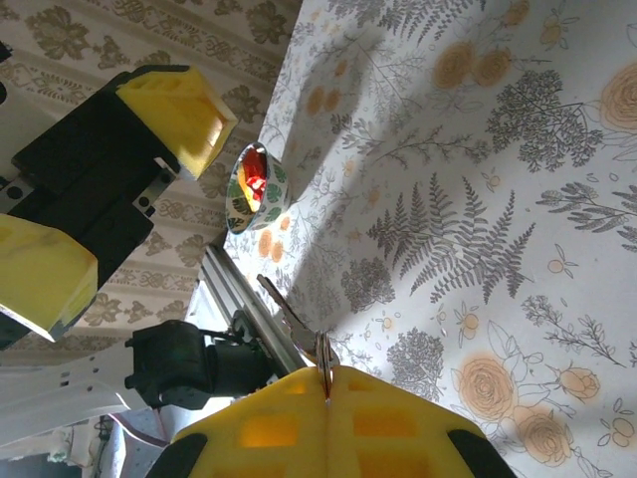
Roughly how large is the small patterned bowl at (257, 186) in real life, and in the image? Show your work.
Physical span ~ 11.4 cm
Edges: (257, 141), (257, 229)
Span in pixels = 229 - 141 = 88 px
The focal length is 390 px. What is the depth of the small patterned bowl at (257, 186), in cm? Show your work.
Depth = focal length * physical span / span in pixels = 390 * 11.4 / 88 = 50.5 cm
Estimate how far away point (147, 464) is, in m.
0.708
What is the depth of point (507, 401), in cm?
24.1
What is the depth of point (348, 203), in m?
0.408
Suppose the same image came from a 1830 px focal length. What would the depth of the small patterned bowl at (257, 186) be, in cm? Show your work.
Depth = focal length * physical span / span in pixels = 1830 * 11.4 / 88 = 237.1 cm
